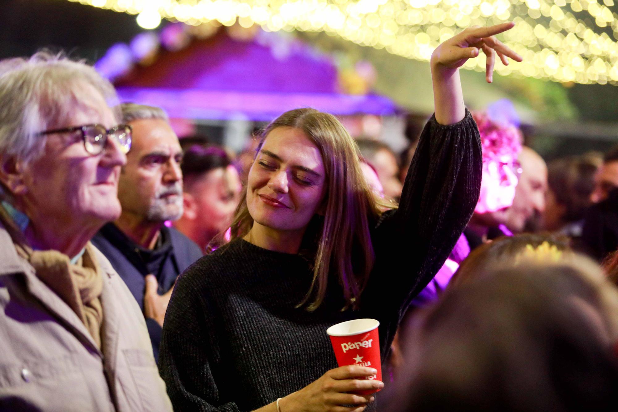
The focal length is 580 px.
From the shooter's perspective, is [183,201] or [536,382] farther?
[183,201]

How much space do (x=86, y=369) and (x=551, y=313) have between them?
4.17ft

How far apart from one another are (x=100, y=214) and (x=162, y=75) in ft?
28.5

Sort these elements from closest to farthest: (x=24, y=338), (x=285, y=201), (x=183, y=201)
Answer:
(x=24, y=338) < (x=285, y=201) < (x=183, y=201)

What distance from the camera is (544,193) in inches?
167

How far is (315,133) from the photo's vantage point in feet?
6.83

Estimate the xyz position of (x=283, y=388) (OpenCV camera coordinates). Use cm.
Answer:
(-8, 60, 190)

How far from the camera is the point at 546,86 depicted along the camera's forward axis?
41.0 ft

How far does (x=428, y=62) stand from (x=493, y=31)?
10.8 m

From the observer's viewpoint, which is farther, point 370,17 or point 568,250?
point 370,17

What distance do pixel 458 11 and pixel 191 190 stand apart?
5770 millimetres

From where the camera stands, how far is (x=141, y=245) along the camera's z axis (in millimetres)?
3131

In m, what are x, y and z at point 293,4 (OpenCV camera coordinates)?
(-0.23, -2.95, 8.52)

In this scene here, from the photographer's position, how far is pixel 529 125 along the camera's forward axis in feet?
38.0

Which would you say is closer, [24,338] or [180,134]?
[24,338]

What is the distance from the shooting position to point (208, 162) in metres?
4.30

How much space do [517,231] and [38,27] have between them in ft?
24.5

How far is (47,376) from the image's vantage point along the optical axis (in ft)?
5.07

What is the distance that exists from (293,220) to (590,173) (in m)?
4.88

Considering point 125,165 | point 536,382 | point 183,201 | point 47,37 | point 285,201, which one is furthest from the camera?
point 47,37

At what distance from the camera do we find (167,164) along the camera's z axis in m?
3.27

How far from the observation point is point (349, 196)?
6.94 feet

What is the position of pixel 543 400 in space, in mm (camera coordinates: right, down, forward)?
(352, 292, 874)
